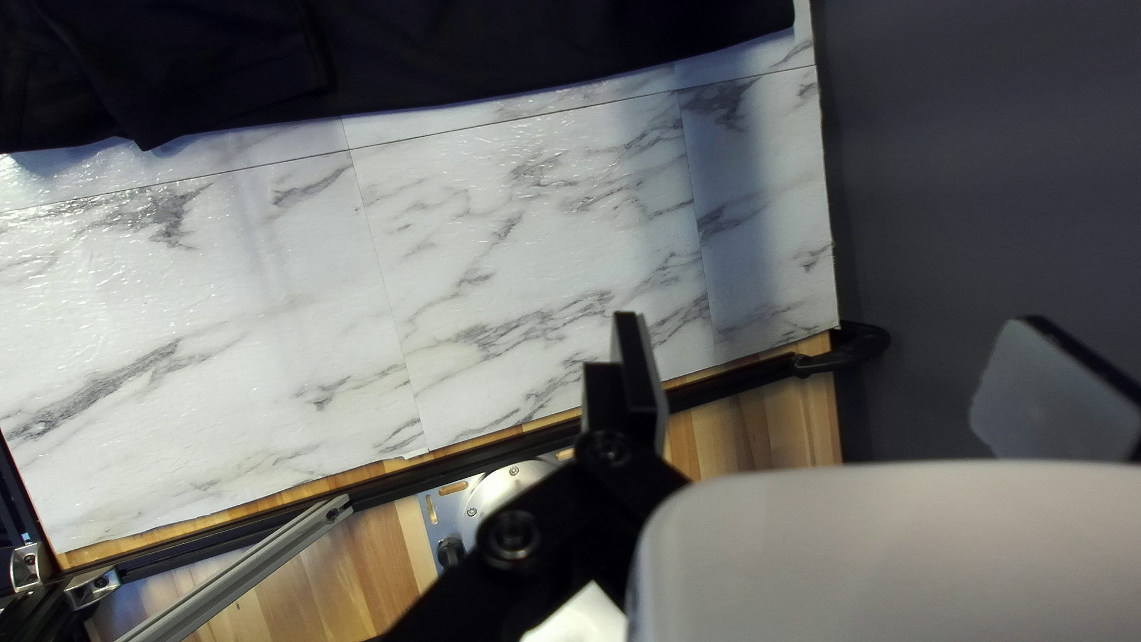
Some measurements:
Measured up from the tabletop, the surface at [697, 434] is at zero millimetres.
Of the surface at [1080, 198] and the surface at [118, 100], the surface at [1080, 198] is higher.
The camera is five hundred sixty-two millimetres above the tabletop.
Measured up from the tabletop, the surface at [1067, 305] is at one hundred ninety-eight millimetres.
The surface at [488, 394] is zero millimetres above the tabletop.
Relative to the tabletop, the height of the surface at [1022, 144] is one hundred sixty-eight millimetres.
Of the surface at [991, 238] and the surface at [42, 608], the surface at [991, 238] is higher.
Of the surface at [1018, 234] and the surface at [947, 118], the surface at [947, 118] is lower.
